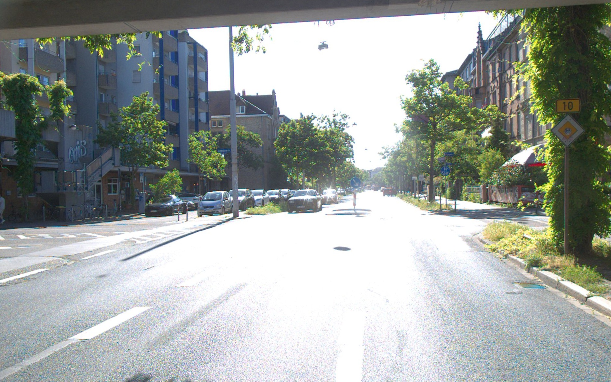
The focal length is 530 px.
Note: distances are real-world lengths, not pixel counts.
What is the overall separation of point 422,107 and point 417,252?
25564 millimetres

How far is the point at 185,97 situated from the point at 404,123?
39.6m

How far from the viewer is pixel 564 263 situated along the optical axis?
9.12 meters

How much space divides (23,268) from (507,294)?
33.2 ft

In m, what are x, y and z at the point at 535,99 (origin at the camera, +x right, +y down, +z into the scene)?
(4.66, -1.78, 10.59)

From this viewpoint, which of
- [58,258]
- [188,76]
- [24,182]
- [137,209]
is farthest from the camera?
[188,76]

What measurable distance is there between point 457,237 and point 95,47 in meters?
10.6

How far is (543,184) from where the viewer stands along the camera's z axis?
413 inches

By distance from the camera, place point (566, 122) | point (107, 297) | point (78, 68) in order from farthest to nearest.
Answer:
point (78, 68) → point (566, 122) → point (107, 297)

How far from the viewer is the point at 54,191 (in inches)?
1313

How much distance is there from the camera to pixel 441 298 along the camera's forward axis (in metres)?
7.35

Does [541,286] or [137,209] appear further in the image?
[137,209]

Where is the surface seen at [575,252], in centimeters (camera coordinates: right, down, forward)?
(515, 111, 998)

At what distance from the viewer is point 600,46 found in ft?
33.2

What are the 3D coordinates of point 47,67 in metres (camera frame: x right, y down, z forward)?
(-22.60, -10.35, 46.34)

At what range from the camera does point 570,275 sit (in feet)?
27.2

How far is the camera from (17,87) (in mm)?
32284

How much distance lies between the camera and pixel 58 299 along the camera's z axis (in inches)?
307

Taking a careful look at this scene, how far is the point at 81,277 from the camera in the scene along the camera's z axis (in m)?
9.78

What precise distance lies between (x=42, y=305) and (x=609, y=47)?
10.8 meters

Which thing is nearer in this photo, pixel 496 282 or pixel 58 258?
pixel 496 282

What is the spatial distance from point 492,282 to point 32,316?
22.2ft

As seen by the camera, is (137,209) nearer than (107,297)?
No
